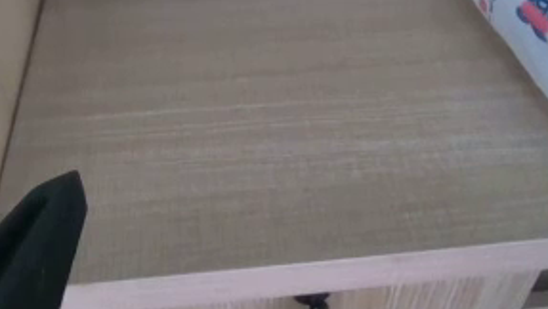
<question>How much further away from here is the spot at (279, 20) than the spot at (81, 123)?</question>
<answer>87 mm</answer>
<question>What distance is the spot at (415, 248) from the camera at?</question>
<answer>333 mm</answer>
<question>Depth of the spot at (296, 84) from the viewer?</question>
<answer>430 mm</answer>
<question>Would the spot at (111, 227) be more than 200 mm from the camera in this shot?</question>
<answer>Yep</answer>
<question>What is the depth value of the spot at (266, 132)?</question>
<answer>395 mm</answer>
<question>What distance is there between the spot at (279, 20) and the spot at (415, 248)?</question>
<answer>227 mm</answer>
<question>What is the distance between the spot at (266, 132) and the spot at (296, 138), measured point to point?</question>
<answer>20 mm</answer>
